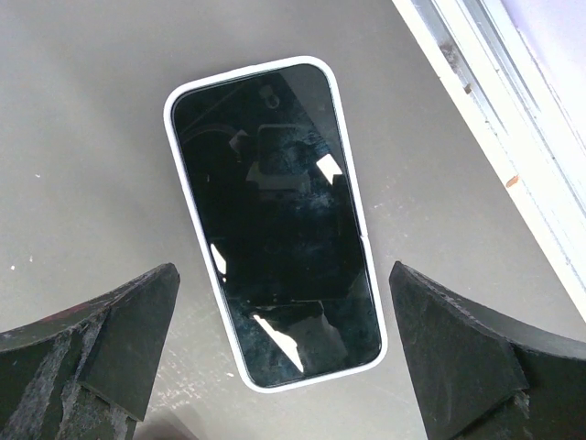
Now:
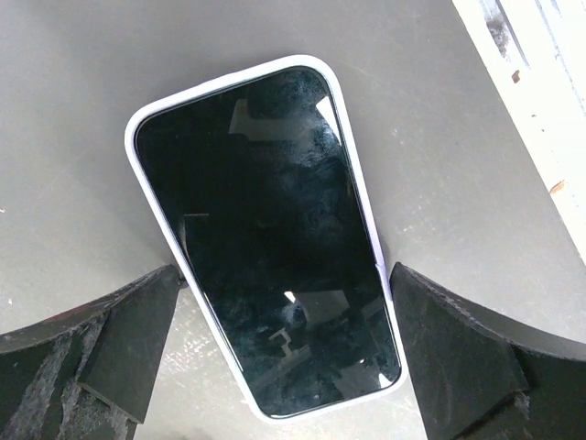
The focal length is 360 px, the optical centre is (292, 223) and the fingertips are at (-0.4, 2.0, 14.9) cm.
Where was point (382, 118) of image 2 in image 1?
[353, 108]
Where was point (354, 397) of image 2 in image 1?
[336, 370]
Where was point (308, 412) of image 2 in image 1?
[292, 383]
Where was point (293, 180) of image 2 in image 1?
[295, 154]
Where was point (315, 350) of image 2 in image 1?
[303, 317]
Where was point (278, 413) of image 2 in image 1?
[265, 382]
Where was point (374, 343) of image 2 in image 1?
[358, 315]
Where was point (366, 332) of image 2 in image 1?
[350, 302]
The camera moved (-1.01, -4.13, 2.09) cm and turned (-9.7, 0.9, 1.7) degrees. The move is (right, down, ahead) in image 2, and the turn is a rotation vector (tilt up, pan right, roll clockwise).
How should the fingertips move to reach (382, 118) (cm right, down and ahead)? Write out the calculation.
Same point in image 1: (353, 108)
Lens distortion: small
Without the rotation = (353, 108) rotated by (9.7, -0.9, -1.7) degrees = (347, 35)
Shift in y = 35 - 118 = -83 px
Pixels from centre = 35 - 223 = -188 px
Depth = (focal length · move down - pixels from centre · move ahead) / shift = (360 · (-4.13) - (-188) · 2.09) / (-83) = (-1486.8 - (-392.92)) / (-83) = -1093.88 / (-83) = 13.2 cm
Right of the camera = (x - centre x) · depth / focal length = (382 - 292) · 13.2 / 360 = 3.3 cm
Down from the camera = (y - centre y) · depth / focal length = (118 - 223) · 13.2 / 360 = -3.9 cm
Offset = (right, down, depth) - fingertips = (3.3, -3.9, 13.2) - (-0.4, 2.0, 14.9) = (3.7, -5.9, -1.7) cm
If I closed now, would that point be between the fingertips? no
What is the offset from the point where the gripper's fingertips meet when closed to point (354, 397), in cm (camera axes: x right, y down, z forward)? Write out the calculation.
Same point in image 1: (336, 370)
Lens distortion: small
Without the rotation = (336, 370) rotated by (9.7, -0.9, -1.7) degrees = (331, 302)
Shift in y = 302 - 397 = -95 px
Pixels from centre = 302 - 223 = 79 px
Depth = (focal length · move down - pixels from centre · move ahead) / shift = (360 · (-4.13) - 79 · 2.09) / (-95) = (-1486.8 - 165.11) / (-95) = -1651.91 / (-95) = 17.4 cm
Right of the camera = (x - centre x) · depth / focal length = (354 - 292) · 17.4 / 360 = 3.0 cm
Down from the camera = (y - centre y) · depth / focal length = (397 - 223) · 17.4 / 360 = 8.4 cm
Offset = (right, down, depth) - fingertips = (3.0, 8.4, 17.4) - (-0.4, 2.0, 14.9) = (3.4, 6.4, 2.5) cm
If I closed now, would that point be between the fingertips? no
